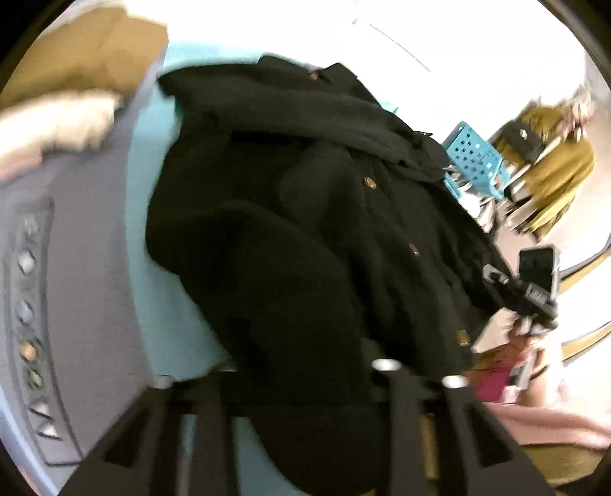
In camera coordinates, the black buttoned coat at x=306, y=214 has a depth of 141 millimeters.
As the crow flies, pixel x=371, y=173 to the blue perforated basket at x=473, y=160 is 771 millimeters.
The 3D distance between the turquoise sheet at x=153, y=305 and the black buttoned coat at x=306, y=214 comes to 103 millimeters.
The distance between the lens and the turquoise sheet at x=153, y=305 is 105 millimeters.
Pixel x=225, y=78 and pixel x=439, y=229 are 311 millimeters apart.
